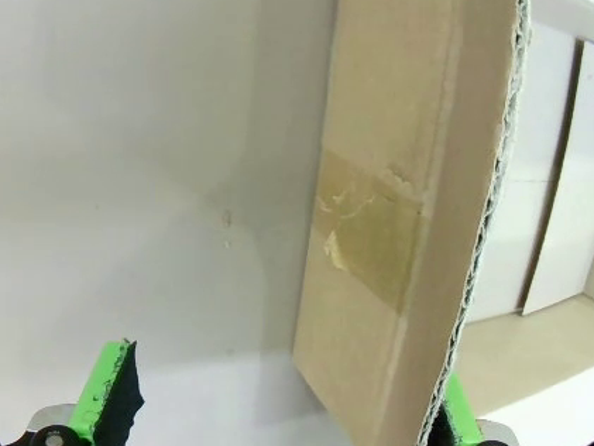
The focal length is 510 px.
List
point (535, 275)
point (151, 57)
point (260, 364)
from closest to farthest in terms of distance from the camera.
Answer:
point (151, 57) → point (260, 364) → point (535, 275)

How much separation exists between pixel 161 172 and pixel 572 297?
0.430m

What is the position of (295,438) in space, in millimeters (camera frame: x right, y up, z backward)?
(2, -168, -377)

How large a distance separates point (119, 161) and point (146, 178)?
17mm

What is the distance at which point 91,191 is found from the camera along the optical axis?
242 mm

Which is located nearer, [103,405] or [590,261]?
[103,405]

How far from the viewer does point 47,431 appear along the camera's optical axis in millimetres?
89

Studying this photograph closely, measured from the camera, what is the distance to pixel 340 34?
0.261 metres

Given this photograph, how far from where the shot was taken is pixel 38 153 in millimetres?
224

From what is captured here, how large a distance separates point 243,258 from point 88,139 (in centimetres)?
11.3

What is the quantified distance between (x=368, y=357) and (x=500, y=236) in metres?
0.194

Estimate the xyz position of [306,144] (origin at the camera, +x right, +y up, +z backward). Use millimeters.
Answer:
(6, 44, -286)

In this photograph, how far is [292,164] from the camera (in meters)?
0.287

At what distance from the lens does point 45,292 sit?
0.250m

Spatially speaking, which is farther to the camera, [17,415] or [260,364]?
[260,364]

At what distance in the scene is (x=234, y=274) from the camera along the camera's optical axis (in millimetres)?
297

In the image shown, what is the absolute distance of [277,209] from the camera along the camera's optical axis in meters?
0.293

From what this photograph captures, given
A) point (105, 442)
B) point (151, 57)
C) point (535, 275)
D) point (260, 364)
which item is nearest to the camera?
point (105, 442)

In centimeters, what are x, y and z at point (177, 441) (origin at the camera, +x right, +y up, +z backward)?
(-8.1, -15.3, -32.8)

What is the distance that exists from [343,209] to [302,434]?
206 millimetres

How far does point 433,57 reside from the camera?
0.193 m

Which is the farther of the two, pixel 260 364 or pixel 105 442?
pixel 260 364

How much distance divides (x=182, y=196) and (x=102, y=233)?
47 millimetres
